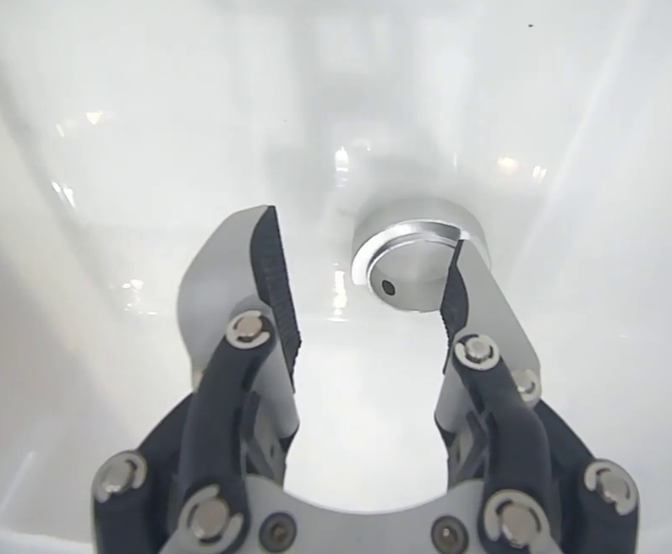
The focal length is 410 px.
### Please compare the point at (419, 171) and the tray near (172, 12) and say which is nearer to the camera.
Of the tray near (172, 12) and the point at (419, 171), the one nearer the lens is the tray near (172, 12).

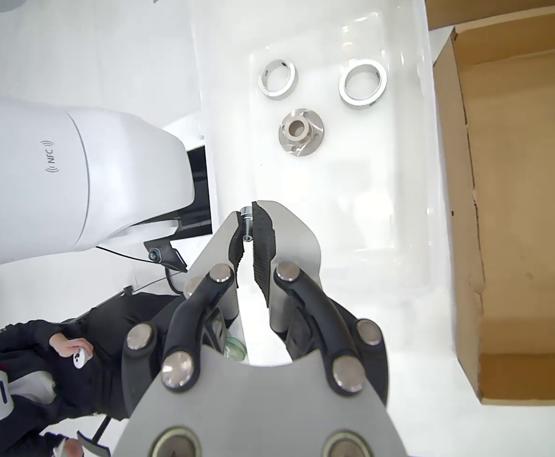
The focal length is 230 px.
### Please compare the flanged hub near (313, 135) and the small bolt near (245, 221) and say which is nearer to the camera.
Of the small bolt near (245, 221) and the flanged hub near (313, 135), the one nearer the lens is the small bolt.

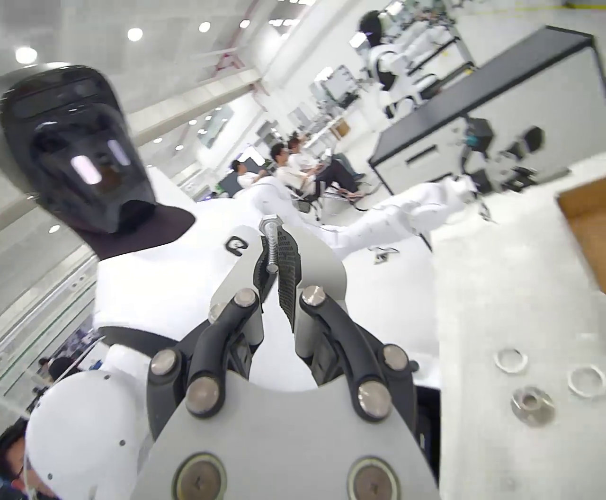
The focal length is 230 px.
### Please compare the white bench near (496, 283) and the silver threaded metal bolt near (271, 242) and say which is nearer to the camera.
Of the silver threaded metal bolt near (271, 242) and the white bench near (496, 283), the one nearer the lens is the silver threaded metal bolt.

